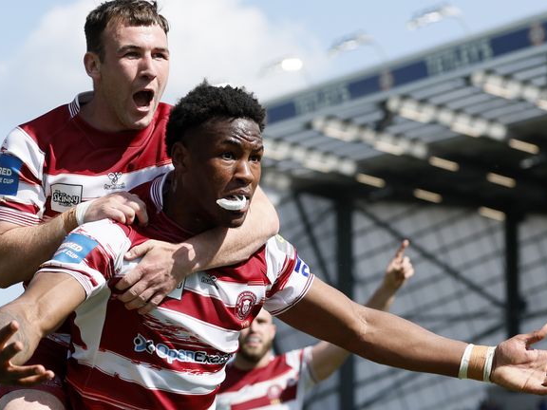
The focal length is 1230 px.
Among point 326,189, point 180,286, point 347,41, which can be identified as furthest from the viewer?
point 326,189

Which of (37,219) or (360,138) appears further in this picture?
(360,138)

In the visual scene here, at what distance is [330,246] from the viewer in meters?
41.1

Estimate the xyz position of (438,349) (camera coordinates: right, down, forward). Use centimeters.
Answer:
(69, 60, 517)

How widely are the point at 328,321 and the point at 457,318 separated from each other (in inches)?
1466

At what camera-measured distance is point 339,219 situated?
134 ft

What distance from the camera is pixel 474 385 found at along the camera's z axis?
129ft

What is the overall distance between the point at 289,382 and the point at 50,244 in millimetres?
4442

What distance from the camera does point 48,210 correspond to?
5217mm

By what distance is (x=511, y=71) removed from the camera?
27.4 m

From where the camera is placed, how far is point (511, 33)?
26440 millimetres

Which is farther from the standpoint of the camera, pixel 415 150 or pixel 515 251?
pixel 515 251

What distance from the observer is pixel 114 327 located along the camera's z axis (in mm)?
4691

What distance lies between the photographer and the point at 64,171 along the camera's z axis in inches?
202

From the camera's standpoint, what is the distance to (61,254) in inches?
174

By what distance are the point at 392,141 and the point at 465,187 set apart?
5.92 meters

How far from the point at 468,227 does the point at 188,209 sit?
36.5 meters

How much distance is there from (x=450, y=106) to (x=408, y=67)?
2161 millimetres

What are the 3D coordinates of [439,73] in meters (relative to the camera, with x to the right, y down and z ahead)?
(3.76, -2.98, 28.12)

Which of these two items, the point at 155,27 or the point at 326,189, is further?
the point at 326,189

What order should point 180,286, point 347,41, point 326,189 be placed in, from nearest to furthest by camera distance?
point 180,286 < point 347,41 < point 326,189

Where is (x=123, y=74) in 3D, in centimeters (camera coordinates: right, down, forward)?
(-64, -56, 523)

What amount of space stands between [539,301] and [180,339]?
118ft
